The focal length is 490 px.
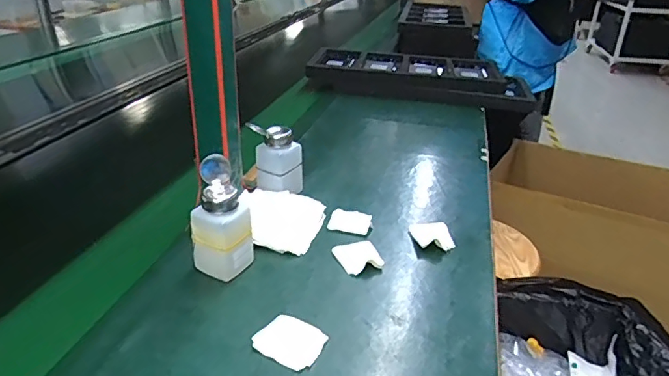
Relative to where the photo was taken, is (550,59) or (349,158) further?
(550,59)

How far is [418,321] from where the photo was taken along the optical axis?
513mm

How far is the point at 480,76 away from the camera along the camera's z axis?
1181mm

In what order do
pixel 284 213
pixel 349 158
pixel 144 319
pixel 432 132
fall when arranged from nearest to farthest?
1. pixel 144 319
2. pixel 284 213
3. pixel 349 158
4. pixel 432 132

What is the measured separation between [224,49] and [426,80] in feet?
2.256

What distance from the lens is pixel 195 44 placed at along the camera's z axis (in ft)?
1.837

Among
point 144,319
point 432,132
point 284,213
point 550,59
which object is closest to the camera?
point 144,319

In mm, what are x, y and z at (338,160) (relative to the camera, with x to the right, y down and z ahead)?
(6, -48, 850)

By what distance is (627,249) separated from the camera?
3.894ft

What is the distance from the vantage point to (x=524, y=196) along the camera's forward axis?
125.7 centimetres

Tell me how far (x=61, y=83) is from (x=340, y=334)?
5.930 feet

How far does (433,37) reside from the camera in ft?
4.664

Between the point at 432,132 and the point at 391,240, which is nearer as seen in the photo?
the point at 391,240

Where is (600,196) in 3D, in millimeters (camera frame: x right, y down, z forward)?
(781, 26, 1452)

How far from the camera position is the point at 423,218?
0.704 metres

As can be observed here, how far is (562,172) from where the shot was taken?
1.483m

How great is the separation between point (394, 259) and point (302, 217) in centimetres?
13.4

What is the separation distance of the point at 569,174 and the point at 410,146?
0.793 meters

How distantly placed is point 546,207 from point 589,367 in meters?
0.543

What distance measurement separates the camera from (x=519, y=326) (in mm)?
798

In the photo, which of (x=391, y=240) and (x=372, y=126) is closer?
(x=391, y=240)

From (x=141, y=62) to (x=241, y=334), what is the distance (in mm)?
2161

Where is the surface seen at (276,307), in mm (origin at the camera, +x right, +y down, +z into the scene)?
(-61, 126, 520)
